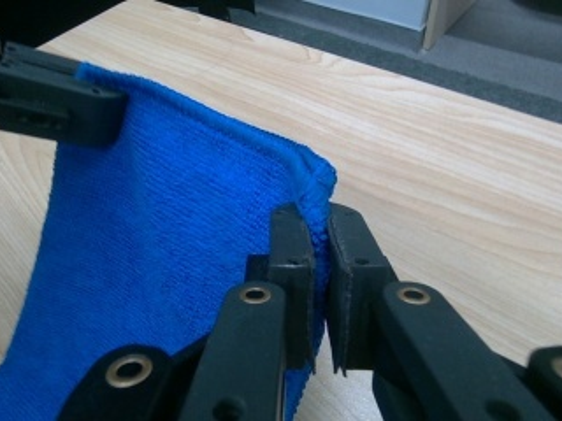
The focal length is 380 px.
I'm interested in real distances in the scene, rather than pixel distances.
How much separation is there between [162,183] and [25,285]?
6.47 inches

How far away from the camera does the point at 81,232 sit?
157 mm

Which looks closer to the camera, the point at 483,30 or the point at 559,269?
the point at 559,269

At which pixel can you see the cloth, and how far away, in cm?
[164,228], 13.4 cm

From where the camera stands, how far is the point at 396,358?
0.07 meters

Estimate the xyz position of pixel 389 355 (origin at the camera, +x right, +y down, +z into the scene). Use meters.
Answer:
(0.020, 0.027, 0.070)

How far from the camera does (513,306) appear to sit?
19.6 centimetres

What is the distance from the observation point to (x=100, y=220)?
5.99 inches

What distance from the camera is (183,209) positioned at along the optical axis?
13.0 cm

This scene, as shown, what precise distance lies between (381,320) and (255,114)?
266 millimetres

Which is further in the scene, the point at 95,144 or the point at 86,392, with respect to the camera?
the point at 95,144

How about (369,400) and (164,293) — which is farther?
(369,400)

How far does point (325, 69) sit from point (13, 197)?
27.5cm

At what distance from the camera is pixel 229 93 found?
33.5 cm

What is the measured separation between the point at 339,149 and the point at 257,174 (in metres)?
0.18

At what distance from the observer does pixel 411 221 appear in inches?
9.23

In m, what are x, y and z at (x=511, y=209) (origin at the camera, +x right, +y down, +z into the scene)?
(0.141, -0.001, 0.232)

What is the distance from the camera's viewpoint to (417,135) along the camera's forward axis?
279mm
